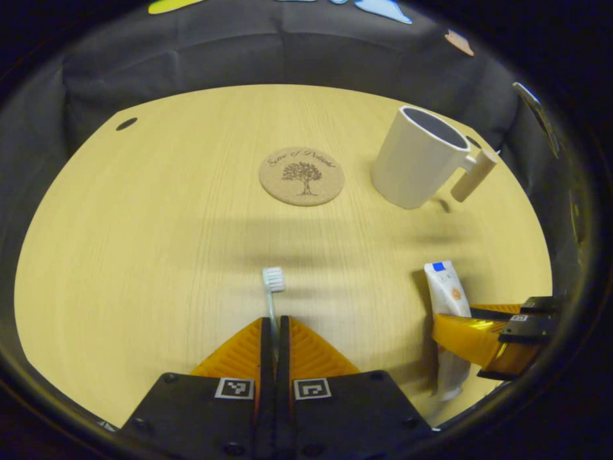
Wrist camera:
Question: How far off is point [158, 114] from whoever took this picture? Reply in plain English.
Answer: Estimated at 267 mm.

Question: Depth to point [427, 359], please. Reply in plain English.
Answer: Its depth is about 139 mm.

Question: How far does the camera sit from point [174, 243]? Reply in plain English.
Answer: The depth is 165 mm.

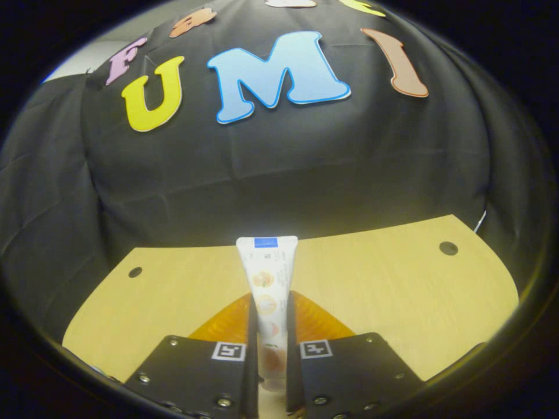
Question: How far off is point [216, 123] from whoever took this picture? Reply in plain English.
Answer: Estimated at 455 mm.

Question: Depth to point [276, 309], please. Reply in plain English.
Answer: Its depth is about 117 mm.

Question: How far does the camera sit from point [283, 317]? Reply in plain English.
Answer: The depth is 117 mm.

